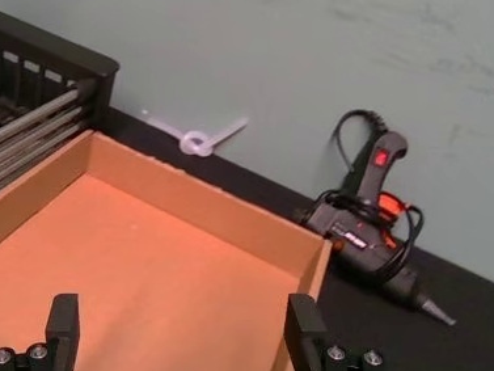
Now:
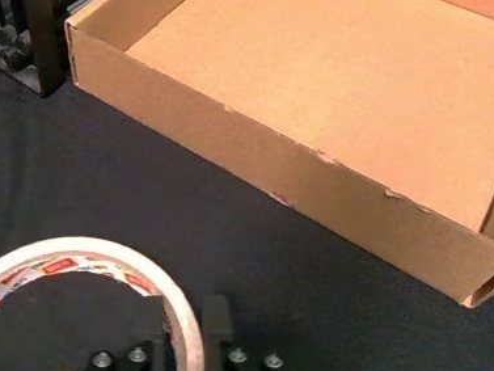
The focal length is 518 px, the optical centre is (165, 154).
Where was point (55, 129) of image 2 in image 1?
out of view
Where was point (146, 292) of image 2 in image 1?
out of view
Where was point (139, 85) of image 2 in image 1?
out of view
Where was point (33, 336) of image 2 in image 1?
out of view
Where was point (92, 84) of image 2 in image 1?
out of view
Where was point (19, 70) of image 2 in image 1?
out of view
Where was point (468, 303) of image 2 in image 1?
out of view
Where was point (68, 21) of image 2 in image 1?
out of view
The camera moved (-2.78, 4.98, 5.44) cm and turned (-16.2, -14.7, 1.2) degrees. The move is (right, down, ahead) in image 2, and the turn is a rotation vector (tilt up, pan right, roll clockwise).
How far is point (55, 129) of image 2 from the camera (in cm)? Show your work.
Match in image 1: out of view, so can't triangulate
Depth ≈ 24.5 cm
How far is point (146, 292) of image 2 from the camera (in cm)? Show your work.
Match in image 1: out of view, so can't triangulate
Depth ≈ 19.1 cm
